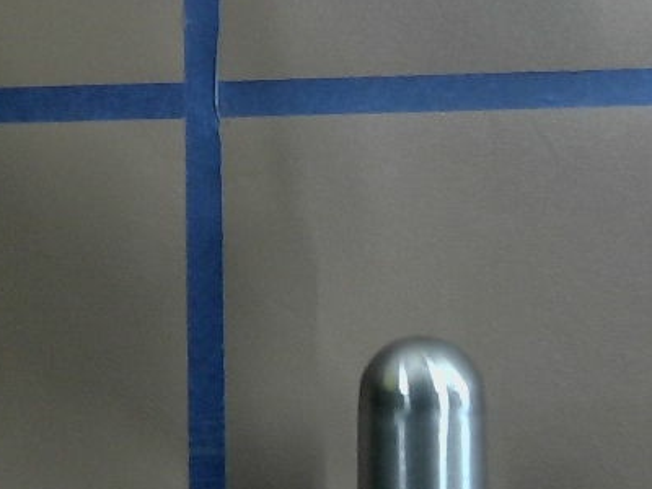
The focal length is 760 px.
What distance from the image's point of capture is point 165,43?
0.203 meters

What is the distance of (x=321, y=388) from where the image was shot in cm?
20.0

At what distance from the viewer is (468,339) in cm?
19.6

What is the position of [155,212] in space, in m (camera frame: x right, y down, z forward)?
(-0.045, -0.009, 0.204)

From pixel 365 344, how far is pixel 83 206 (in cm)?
8.4

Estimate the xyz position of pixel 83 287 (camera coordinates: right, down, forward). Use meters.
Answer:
(-0.064, 0.011, 0.207)

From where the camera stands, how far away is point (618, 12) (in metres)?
0.190

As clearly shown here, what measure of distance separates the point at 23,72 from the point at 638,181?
166 mm

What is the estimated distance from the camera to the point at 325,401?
0.657 ft

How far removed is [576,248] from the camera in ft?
0.633

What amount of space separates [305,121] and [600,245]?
8.3 cm

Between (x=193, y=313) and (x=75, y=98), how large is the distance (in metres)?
0.066

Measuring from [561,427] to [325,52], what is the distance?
115 mm

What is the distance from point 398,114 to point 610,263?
0.219 feet

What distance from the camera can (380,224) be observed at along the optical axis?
198mm

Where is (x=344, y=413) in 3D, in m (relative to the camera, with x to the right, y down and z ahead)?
(0.005, 0.044, 0.200)

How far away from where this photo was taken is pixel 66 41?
20.6cm

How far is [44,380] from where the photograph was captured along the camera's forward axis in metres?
0.208
